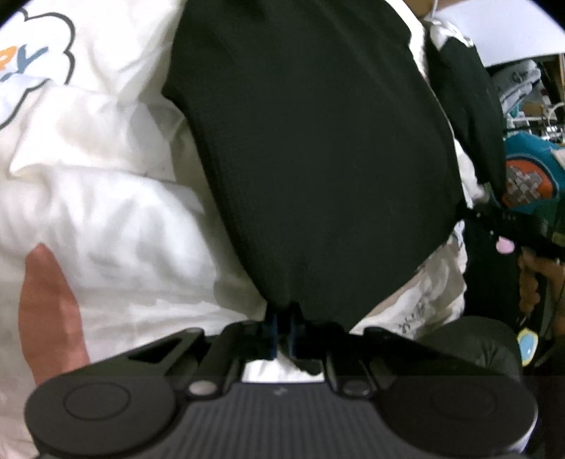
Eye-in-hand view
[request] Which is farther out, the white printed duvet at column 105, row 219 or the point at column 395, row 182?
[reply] point at column 395, row 182
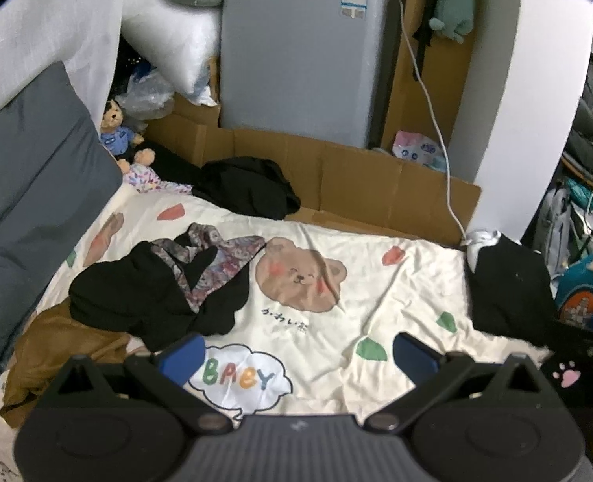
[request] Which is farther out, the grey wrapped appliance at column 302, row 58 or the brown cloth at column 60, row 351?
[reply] grey wrapped appliance
